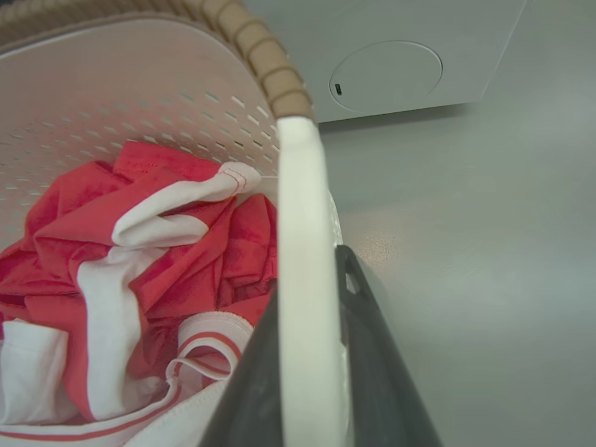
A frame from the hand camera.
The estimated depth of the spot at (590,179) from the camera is 25 cm.
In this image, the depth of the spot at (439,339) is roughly 24 cm.
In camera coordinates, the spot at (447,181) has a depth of 25 cm.
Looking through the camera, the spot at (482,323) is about 23 cm away.
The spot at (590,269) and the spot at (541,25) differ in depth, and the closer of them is the spot at (590,269).
